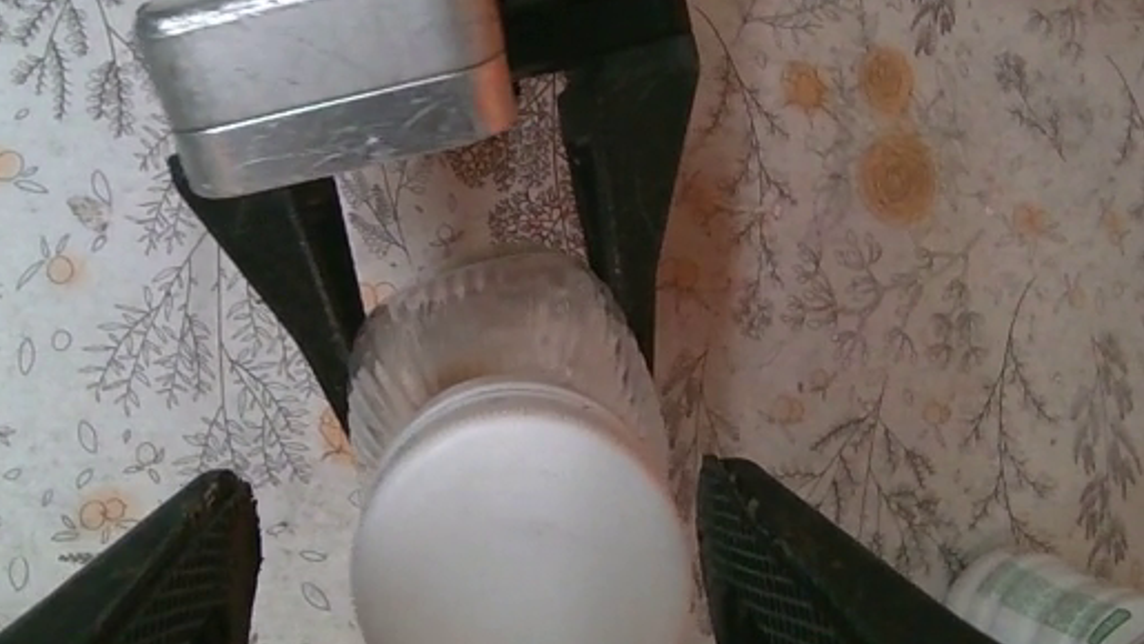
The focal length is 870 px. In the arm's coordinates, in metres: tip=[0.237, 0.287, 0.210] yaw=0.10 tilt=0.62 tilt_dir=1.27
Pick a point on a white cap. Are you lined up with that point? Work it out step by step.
White cap: pixel (516, 574)
Going straight down, the gripper lands at: (468, 497)
Gap right in the picture ≈ 0.005 m
Gap up in the picture ≈ -0.010 m
Picture right, in the arm's axes = (cos(yaw), sin(yaw)) = (cos(0.10), sin(0.10)) = (0.995, 0.100)
Picture up, in the arm's axes = (-sin(yaw), cos(yaw)) = (-0.100, 0.995)
Move = gap right * picture right + gap up * picture up = 0.005 * (0.995, 0.100) + (-0.010) * (-0.100, 0.995) = (0.006, -0.009) m
New position = tip + move = (0.237, 0.287) + (0.006, -0.009) = (0.243, 0.278) m
Length of the move = sqrt(0.006^2 + (-0.009)^2) = 0.011 m
Lined up (within 0.02 m)? 0.011 < 0.02, so yes
